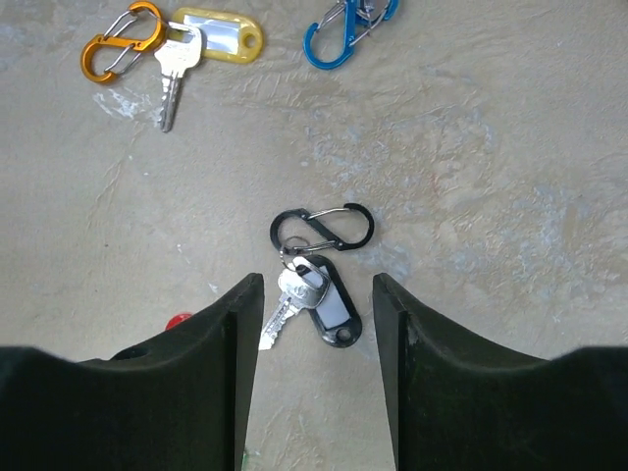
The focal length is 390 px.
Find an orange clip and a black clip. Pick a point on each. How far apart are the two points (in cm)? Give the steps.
Orange clip: at (108, 39), depth: about 19.2 cm
Black clip: at (335, 242), depth: about 18.9 cm
Difference in the image plane: about 15.4 cm
Depth difference = 19.2 - 18.9 = 0.3 cm
Distance = sqrt(difference in the image plane^2 + depth difference^2) = sqrt(15.4^2 + 0.3^2) = 15.4 cm
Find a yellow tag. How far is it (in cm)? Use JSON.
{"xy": [234, 38], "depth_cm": 18.9}
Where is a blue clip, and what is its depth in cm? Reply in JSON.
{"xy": [356, 17], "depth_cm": 18.1}
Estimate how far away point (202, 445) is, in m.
0.074
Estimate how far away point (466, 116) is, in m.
0.184
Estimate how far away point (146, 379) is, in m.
0.050
